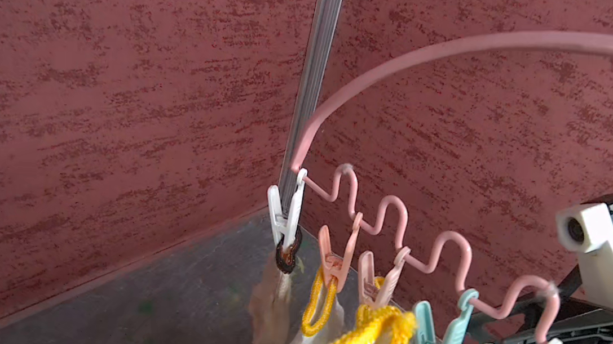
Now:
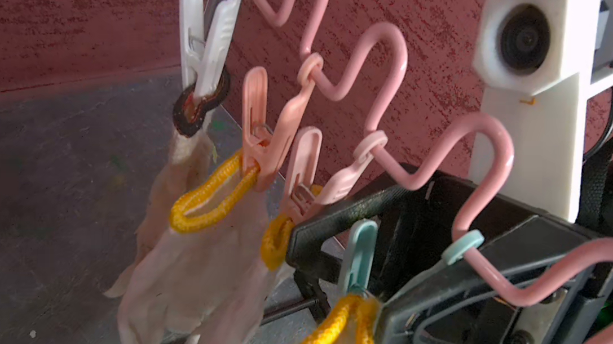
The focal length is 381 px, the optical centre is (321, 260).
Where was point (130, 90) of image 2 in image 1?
[236, 233]
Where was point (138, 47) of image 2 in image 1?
[239, 201]
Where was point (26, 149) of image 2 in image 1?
[174, 289]
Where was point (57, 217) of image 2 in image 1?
[197, 333]
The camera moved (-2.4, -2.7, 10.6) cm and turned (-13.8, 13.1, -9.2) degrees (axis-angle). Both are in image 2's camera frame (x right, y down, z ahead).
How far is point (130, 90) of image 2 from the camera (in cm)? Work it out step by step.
Same point in image 1: (236, 233)
Lens distortion: small, but non-square pixels can throw off triangulation
Estimated depth ≈ 62.7 cm
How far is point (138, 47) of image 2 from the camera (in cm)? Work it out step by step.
Same point in image 1: (239, 201)
Lens distortion: small, but non-square pixels can throw off triangulation
Estimated depth ≈ 63.2 cm
